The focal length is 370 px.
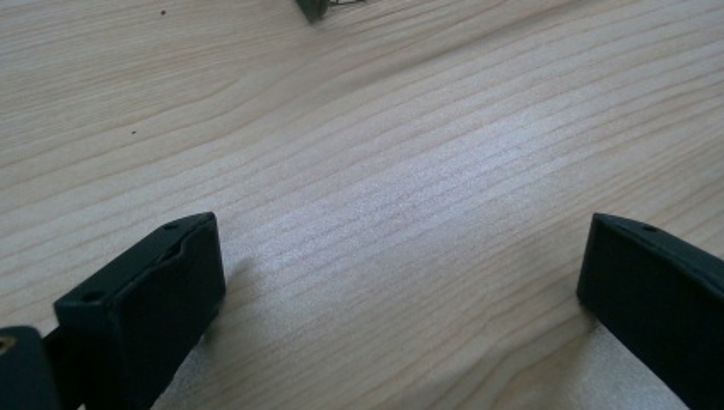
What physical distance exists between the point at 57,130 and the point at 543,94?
165 millimetres

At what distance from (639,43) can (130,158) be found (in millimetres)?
185

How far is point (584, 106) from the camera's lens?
12.5 centimetres

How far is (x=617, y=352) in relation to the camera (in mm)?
92

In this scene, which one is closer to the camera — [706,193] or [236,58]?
[706,193]

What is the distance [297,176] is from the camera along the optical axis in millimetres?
114

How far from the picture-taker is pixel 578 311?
96mm

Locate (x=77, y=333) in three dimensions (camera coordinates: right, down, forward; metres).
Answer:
(-0.043, 0.019, 0.055)

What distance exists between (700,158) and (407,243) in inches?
3.87

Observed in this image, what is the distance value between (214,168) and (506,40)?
0.378 feet

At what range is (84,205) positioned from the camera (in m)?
0.110

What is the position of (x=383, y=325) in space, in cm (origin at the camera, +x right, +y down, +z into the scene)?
(0.5, 3.1, 9.5)

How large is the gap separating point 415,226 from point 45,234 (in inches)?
4.21

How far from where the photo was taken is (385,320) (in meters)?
0.095

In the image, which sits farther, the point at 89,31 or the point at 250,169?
the point at 89,31

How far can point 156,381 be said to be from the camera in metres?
0.065

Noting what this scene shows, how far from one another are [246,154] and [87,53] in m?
0.080

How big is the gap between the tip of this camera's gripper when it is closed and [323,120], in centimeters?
4.3

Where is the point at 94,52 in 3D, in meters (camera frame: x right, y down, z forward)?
(-0.101, -0.058, 0.138)

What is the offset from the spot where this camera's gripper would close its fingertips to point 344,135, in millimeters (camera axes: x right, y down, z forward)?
(-15, -30, 7)

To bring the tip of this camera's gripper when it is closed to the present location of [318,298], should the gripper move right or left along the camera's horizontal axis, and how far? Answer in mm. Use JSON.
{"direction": "left", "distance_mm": 21}

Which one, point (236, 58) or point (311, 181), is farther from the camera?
point (236, 58)

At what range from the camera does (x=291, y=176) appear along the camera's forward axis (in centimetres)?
11.4

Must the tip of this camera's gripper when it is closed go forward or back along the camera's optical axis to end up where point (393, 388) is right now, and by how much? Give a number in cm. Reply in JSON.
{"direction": "back", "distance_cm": 2.5}

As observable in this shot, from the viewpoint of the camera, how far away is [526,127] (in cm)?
12.2
